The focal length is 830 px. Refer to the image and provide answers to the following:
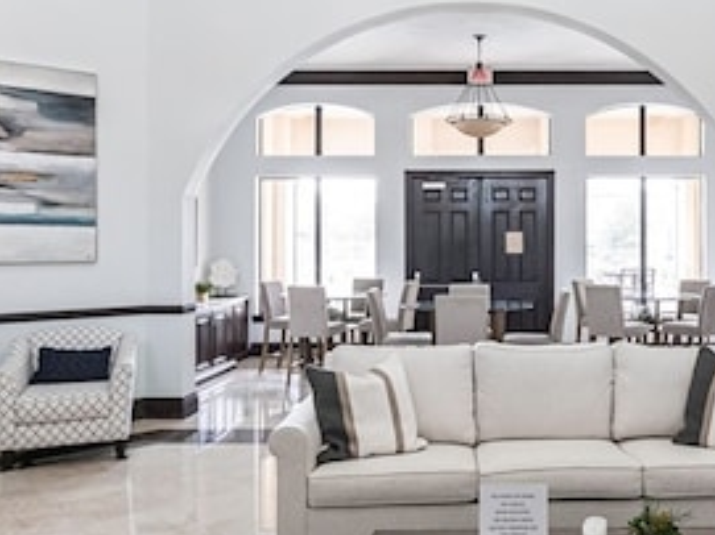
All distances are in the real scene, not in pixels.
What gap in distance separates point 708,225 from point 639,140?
1.44 meters

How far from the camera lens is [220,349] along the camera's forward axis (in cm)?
971

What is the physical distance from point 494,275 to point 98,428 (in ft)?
19.3

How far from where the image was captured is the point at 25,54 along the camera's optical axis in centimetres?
618

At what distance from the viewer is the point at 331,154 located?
1090 cm

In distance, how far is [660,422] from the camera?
3.84 metres

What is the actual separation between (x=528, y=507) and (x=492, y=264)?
803cm

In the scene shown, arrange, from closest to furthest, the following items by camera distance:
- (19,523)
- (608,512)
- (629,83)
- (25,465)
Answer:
1. (608,512)
2. (19,523)
3. (25,465)
4. (629,83)

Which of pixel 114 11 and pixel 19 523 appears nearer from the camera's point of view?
pixel 19 523

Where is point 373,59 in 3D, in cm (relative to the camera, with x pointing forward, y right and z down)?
(1003, 24, -253)

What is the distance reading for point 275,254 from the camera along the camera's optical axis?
36.4 ft

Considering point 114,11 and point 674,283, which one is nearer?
point 114,11

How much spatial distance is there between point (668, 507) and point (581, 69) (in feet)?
25.1

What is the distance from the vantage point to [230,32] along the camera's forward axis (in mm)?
6487

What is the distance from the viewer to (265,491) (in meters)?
4.92

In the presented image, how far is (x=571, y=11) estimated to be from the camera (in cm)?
604

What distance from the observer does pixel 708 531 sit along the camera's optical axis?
2.85 m

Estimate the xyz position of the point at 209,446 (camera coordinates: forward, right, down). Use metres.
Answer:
(5.97, -0.96, 1.22)

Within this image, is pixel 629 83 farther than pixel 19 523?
Yes

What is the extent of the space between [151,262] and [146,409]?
3.76ft

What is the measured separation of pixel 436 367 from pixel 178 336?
313cm

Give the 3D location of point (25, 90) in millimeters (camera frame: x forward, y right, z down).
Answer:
(6168, -2238, -1237)

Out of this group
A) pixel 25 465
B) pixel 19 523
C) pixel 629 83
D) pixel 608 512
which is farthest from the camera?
pixel 629 83
